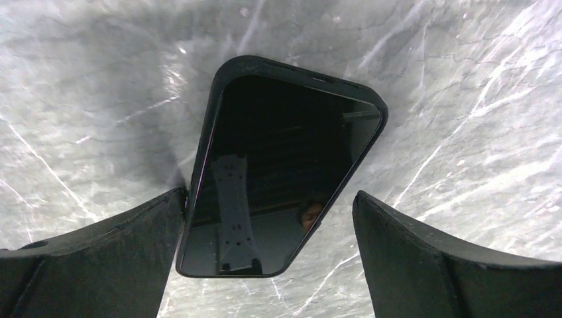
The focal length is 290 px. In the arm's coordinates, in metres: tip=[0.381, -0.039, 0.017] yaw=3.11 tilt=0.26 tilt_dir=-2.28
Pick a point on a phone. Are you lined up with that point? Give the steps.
Phone: pixel (285, 159)
Where the gripper would land: (268, 194)
Error right in the picture ≈ 0.007 m
Error up in the picture ≈ 0.024 m
Picture right, in the arm's axes = (cos(yaw), sin(yaw)) = (cos(3.11), sin(3.11)) = (-1.000, 0.032)
Picture up, in the arm's axes = (-sin(yaw), cos(yaw)) = (-0.032, -1.000)
Move = error right * picture right + error up * picture up = 0.007 * (-1.000, 0.032) + 0.024 * (-0.032, -1.000) = (-0.008, -0.024) m
Goal = tip + move = (0.381, -0.039) + (-0.008, -0.024) = (0.373, -0.063) m
Distance to move = sqrt((-0.008)^2 + (-0.024)^2) = 0.025 m
Lined up (within 0.02 m)? 0.025 >= 0.02, so no
